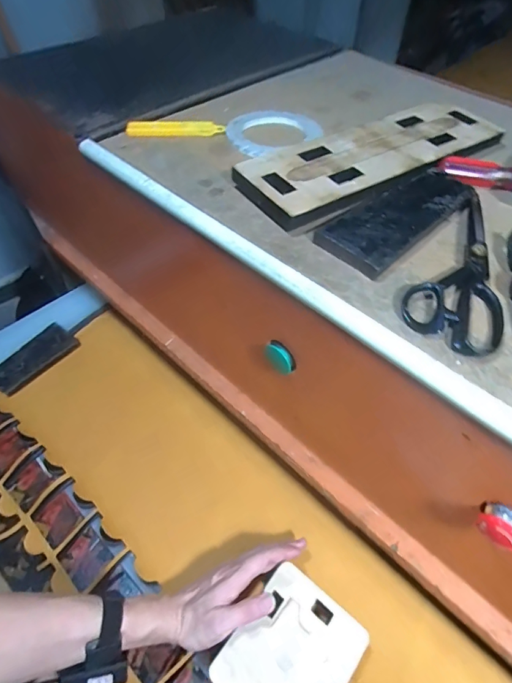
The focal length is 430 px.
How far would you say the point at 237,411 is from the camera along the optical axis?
2.013 feet

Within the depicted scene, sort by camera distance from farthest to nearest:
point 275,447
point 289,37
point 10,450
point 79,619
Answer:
point 289,37 > point 10,450 > point 275,447 > point 79,619

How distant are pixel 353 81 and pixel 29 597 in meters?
0.78

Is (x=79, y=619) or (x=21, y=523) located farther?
(x=21, y=523)

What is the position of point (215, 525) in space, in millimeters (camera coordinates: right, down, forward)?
(-60, 270, 626)

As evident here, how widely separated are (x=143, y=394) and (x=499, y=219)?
0.59 metres

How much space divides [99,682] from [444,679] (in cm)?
38.9

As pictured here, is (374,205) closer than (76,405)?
Yes

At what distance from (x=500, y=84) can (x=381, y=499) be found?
172.0 centimetres

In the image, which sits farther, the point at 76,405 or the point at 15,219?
the point at 15,219

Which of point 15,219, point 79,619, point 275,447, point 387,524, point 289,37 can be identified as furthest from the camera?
point 289,37

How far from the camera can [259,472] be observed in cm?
66.2

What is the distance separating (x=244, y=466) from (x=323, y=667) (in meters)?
0.28

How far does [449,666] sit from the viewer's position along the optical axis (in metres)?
0.50

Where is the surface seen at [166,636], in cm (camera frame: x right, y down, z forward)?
(-9.7, 32.0, 46.1)

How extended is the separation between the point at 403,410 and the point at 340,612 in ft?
0.87

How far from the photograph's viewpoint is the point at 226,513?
635 mm

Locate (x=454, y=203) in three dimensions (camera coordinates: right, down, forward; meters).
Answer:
(0.217, -0.151, 0.467)

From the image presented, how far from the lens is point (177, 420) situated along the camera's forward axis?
724 millimetres

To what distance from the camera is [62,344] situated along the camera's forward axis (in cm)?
76.5

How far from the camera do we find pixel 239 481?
0.66 metres

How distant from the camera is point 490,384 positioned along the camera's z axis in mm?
330

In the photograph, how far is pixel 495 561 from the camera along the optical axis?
410 mm
